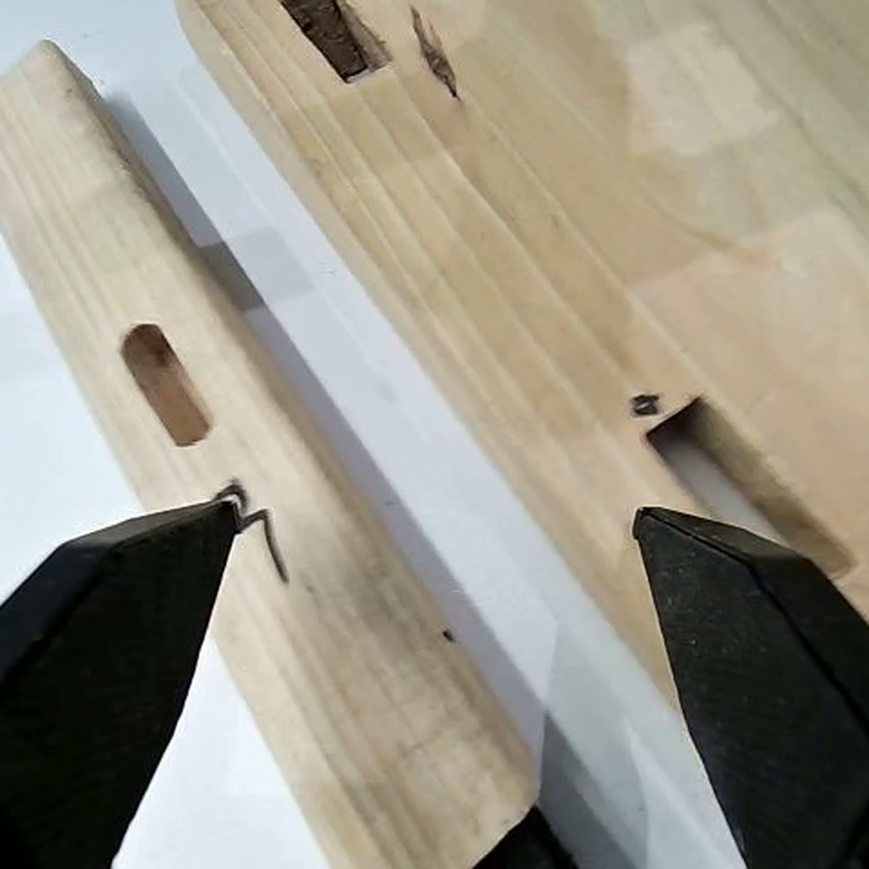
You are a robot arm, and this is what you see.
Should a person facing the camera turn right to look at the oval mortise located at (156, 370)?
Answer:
yes
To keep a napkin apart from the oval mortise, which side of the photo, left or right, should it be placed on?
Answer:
right
